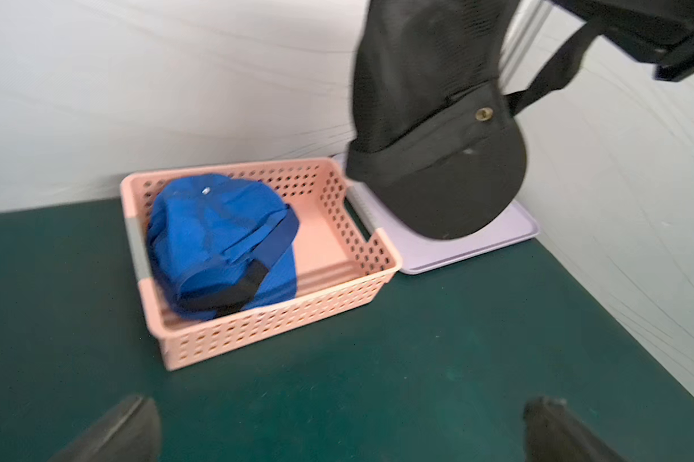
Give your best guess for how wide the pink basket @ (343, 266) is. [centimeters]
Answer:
The pink basket @ (343, 266) has a width of 21.0 centimeters.
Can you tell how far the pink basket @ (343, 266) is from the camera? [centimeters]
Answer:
Measured from the camera, the pink basket @ (343, 266) is 54.1 centimeters away.
